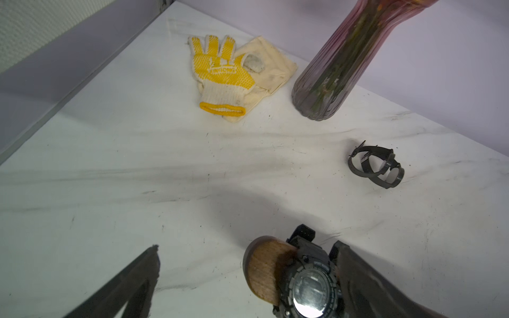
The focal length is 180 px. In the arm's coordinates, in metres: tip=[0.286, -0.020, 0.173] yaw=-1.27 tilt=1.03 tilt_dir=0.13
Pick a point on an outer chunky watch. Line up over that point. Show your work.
Outer chunky watch: at (311, 286)
Spot straight below the gripper: (217, 265)
Error right in the image: about 0.067 m
Error up in the image: about -0.016 m
Image right, in the arm's axes = (cos(yaw), sin(yaw)) = (cos(-1.27), sin(-1.27)) = (0.296, -0.955)
Image up, in the arm's axes = (-sin(yaw), cos(yaw)) = (0.955, 0.296)
Move = error right * image right + error up * image up = 0.067 * (0.296, -0.955) + (-0.016) * (0.955, 0.296) = (0.005, -0.069) m
Target = tip + move = (0.286, -0.020) + (0.005, -0.069) = (0.291, -0.089) m
Length of the move = sqrt(0.005^2 + (-0.069)^2) = 0.069 m
Lined up before the move (within 0.02 m)? 0.069 >= 0.02, so no
